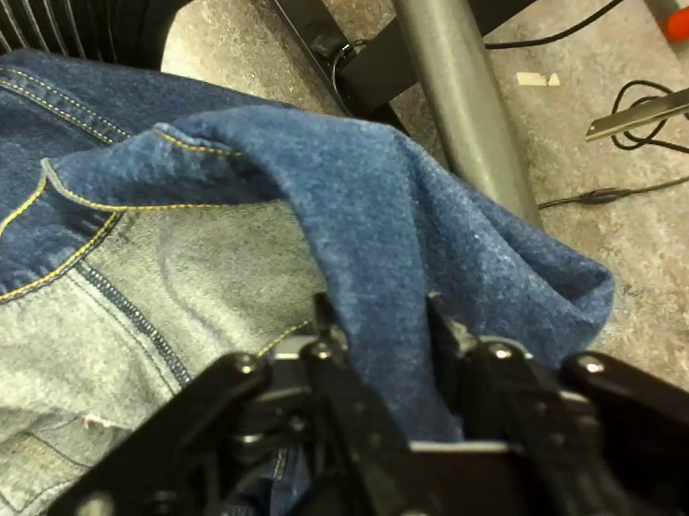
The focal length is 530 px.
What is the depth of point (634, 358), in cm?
107.2
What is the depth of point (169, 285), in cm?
24.1
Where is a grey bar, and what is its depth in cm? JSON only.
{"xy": [443, 40], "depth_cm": 20.5}
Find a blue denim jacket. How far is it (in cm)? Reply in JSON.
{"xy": [39, 267], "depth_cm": 23.4}
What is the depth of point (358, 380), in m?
0.111
